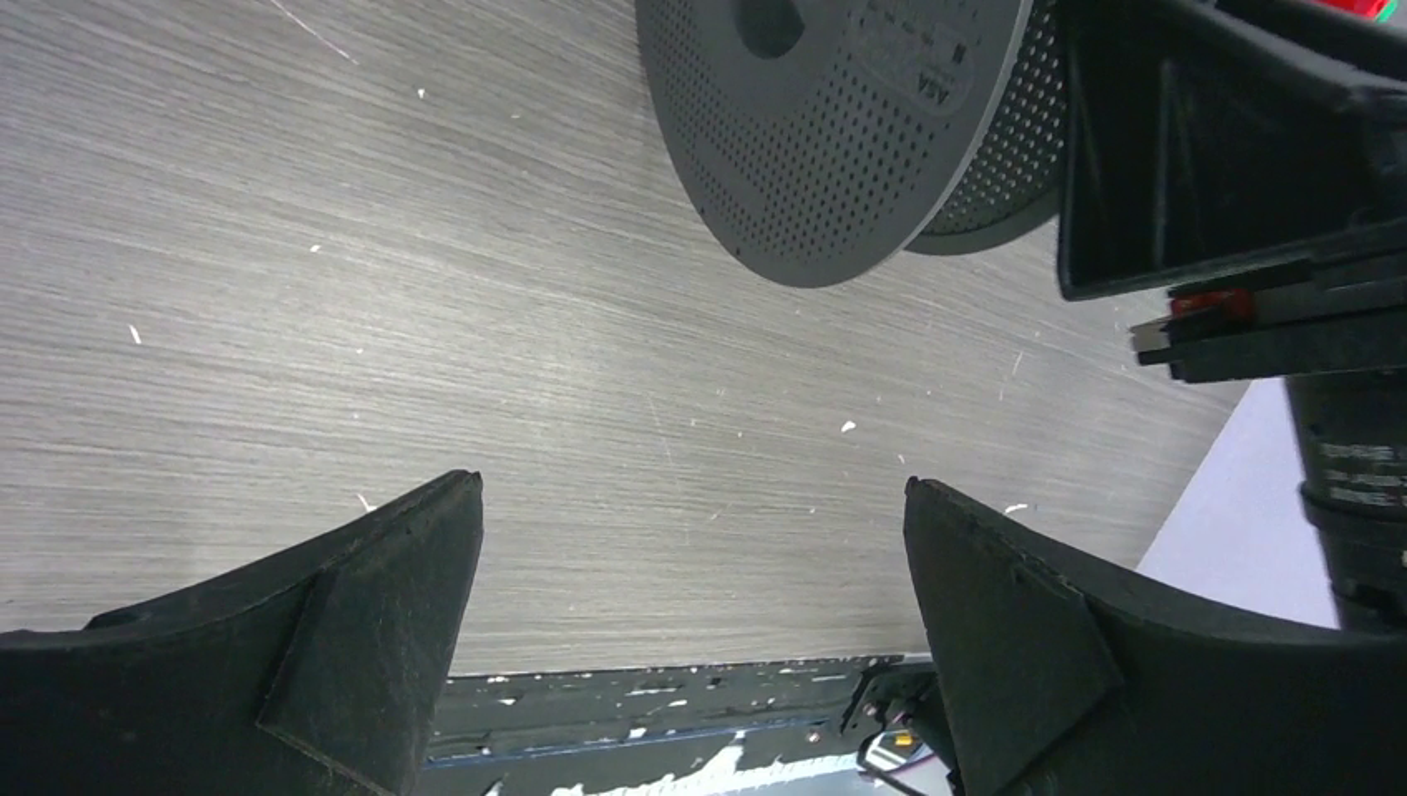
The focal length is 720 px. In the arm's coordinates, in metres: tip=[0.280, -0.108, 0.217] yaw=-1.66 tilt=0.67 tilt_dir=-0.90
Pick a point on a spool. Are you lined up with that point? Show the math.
Spool: pixel (830, 133)
Where the gripper would land if lowered straight down: (465, 272)
Error right in the picture ~ 0.081 m
Error up in the picture ~ 0.062 m
Picture right, in the arm's axes = (cos(yaw), sin(yaw)) = (cos(-1.66), sin(-1.66)) = (-0.089, -0.996)
Picture up, in the arm's axes = (-sin(yaw), cos(yaw)) = (0.996, -0.089)
Move = error right * picture right + error up * picture up = 0.081 * (-0.089, -0.996) + 0.062 * (0.996, -0.089) = (0.055, -0.086) m
Target = tip + move = (0.280, -0.108) + (0.055, -0.086) = (0.335, -0.194) m
Distance to move = sqrt(0.055**2 + (-0.086)**2) = 0.102 m
Lined up (within 0.02 m)? 0.102 >= 0.02, so no
